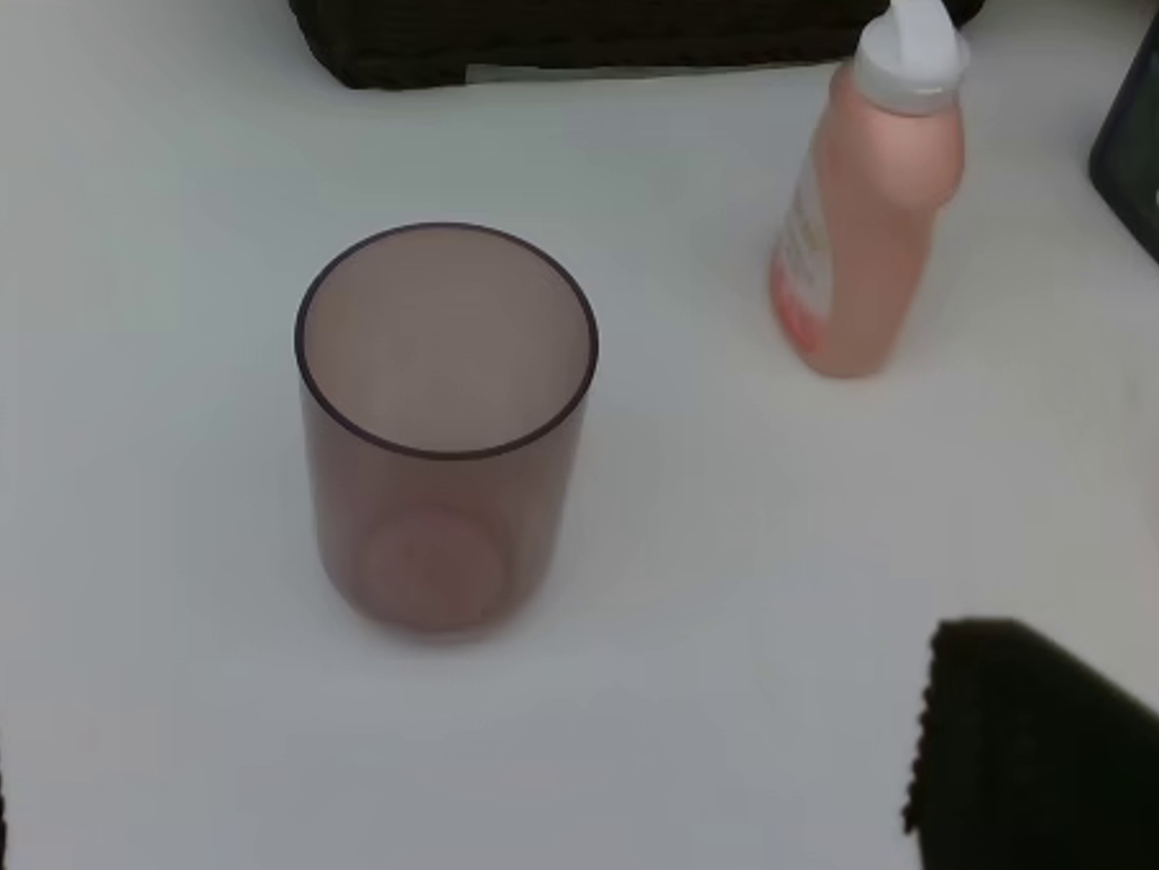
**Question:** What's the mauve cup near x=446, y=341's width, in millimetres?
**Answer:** 64 mm

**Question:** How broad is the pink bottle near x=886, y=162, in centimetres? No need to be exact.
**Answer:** 4 cm

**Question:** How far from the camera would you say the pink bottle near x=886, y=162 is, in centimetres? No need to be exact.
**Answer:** 41 cm

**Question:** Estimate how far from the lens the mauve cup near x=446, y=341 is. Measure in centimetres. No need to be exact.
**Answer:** 40 cm

